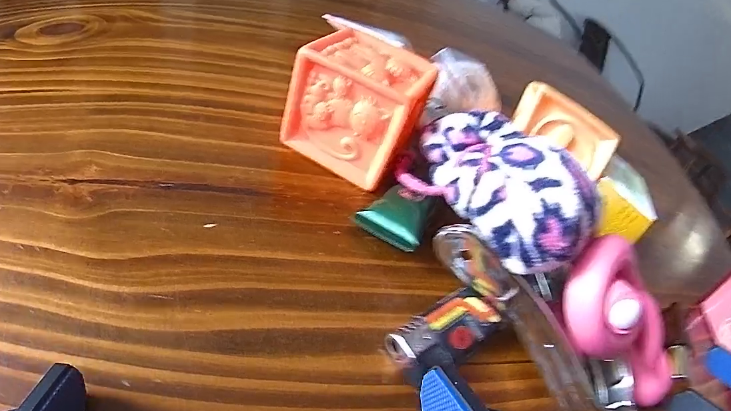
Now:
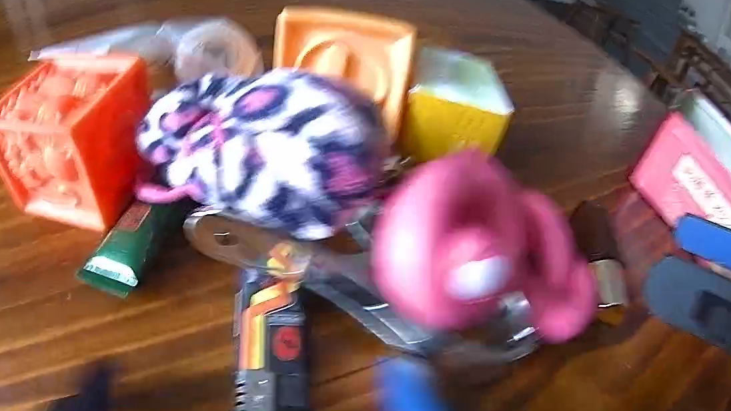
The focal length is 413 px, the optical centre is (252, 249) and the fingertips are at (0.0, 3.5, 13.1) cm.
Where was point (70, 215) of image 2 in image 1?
[335, 165]
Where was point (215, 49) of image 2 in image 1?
[474, 85]
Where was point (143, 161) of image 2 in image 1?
[419, 153]
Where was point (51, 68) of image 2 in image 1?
[354, 36]
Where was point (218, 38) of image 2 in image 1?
[479, 77]
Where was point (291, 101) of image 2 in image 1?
[541, 165]
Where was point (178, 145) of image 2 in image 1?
[452, 155]
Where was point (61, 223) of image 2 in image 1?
[322, 168]
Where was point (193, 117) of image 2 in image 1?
[471, 141]
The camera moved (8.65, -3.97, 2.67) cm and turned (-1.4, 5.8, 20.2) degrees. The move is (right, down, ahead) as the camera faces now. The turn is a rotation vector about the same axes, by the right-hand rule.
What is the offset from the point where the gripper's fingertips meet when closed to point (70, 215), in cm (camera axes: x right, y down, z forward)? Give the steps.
Match in image 1: (335, 165)
Lens distortion: too large to triangulate
Estimated depth: about 17.5 cm
Right of the camera: about -8.3 cm
Down from the camera: about -1.5 cm
Offset = (right, down, depth) - fingertips = (-8.3, -1.5, 17.5) - (0.0, 3.5, 13.1) = (-8.3, -5.0, 4.4) cm
Between the fingers? no
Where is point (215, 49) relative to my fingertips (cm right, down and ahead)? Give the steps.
Match in image 1: (474, 85)
Lens distortion: too large to triangulate
Estimated depth: about 18.9 cm
Right of the camera: about -1.8 cm
Down from the camera: about -10.0 cm
Offset = (right, down, depth) - fingertips = (-1.8, -10.0, 18.9) - (0.0, 3.5, 13.1) = (-1.8, -13.5, 5.8) cm
Between the fingers? no
